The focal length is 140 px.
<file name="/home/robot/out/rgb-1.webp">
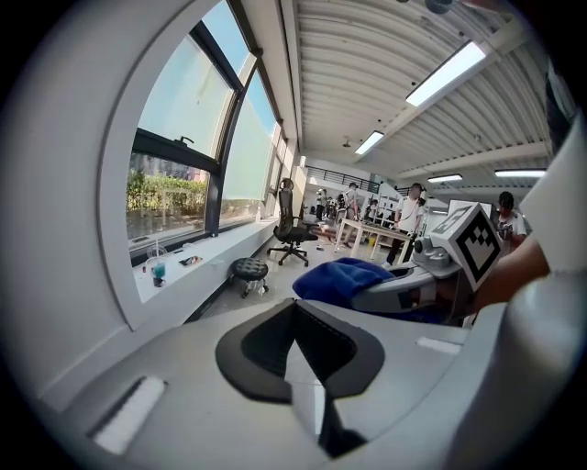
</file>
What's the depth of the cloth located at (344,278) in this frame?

It's 13 centimetres away.

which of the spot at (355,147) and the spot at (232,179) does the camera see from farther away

The spot at (355,147).

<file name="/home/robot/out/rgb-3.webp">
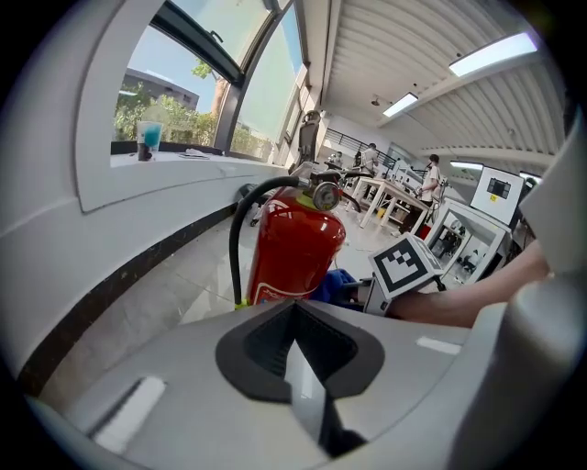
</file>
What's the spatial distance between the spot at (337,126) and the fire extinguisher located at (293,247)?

Approximately 527 centimetres.

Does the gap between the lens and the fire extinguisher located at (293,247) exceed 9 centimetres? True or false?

True.

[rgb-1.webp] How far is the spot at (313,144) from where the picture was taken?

The camera is 398 centimetres from the spot at (313,144).

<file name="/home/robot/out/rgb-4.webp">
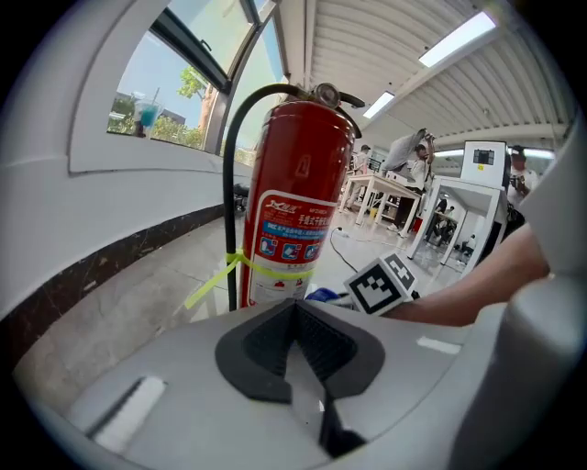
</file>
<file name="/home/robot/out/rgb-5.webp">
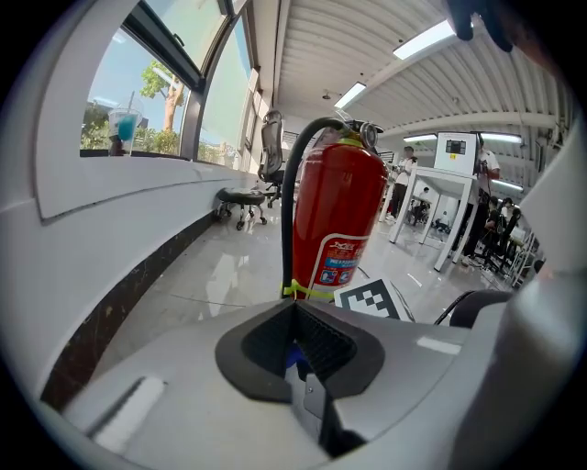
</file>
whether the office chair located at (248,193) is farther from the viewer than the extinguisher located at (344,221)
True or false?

True.

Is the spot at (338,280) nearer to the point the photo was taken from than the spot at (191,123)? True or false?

True.

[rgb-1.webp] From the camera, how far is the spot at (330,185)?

Looks like 459 centimetres.

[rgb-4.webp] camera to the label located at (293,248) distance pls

The depth is 16 centimetres.

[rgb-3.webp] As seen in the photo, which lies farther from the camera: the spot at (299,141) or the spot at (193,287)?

The spot at (299,141) is further.

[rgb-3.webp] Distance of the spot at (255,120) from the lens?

Its depth is about 134 centimetres.

